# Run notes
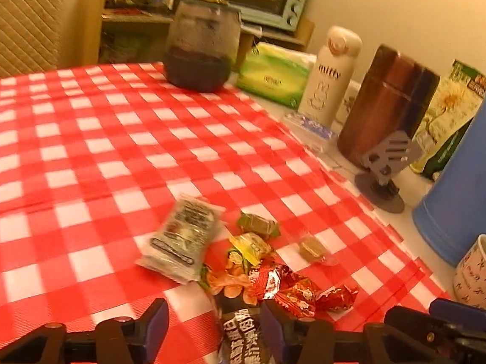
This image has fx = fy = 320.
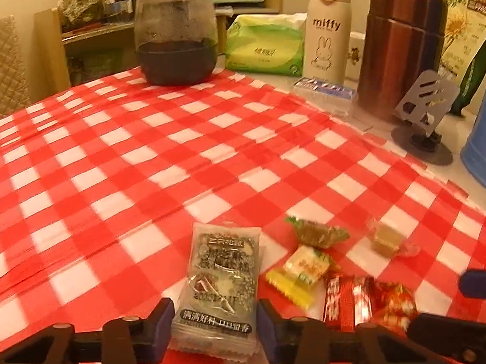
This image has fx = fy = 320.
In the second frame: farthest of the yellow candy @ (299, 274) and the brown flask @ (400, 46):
the brown flask
